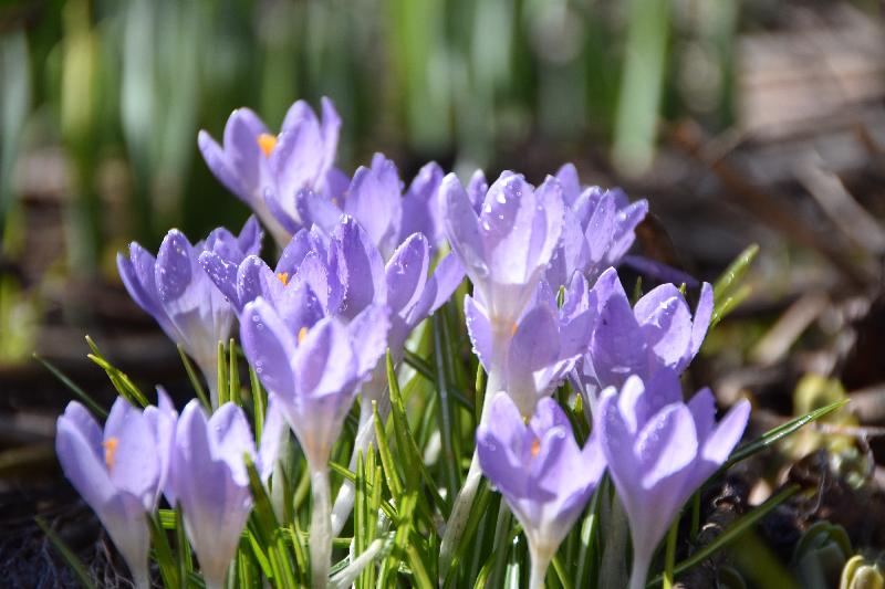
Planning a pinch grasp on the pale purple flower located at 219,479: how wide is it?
2.2 cm
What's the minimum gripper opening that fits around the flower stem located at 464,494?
0.4 cm
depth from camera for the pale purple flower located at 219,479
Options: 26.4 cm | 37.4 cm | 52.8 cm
37.4 cm
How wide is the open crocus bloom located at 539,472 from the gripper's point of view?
2.5 cm
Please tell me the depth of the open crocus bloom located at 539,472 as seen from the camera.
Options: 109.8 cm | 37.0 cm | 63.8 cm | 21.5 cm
37.0 cm
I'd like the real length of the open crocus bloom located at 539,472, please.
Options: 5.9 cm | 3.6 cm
3.6 cm
